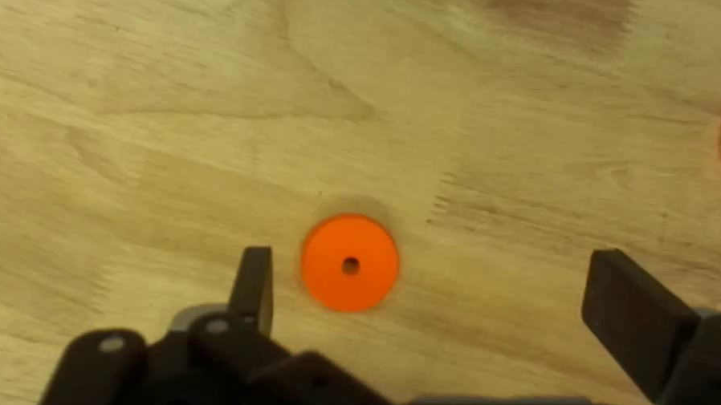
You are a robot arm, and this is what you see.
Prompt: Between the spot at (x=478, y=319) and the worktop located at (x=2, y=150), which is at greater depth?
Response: The farther one is the spot at (x=478, y=319).

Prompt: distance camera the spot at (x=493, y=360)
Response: Looks like 244 millimeters.

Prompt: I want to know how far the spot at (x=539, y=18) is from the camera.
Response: Estimated at 229 millimeters.

